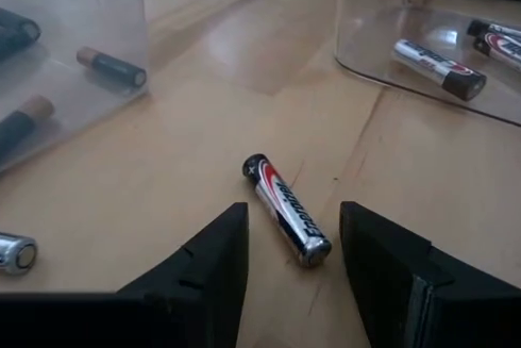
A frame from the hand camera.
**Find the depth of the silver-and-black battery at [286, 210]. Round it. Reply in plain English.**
The silver-and-black battery at [286, 210] lies at roughly 11 centimeters from the camera.

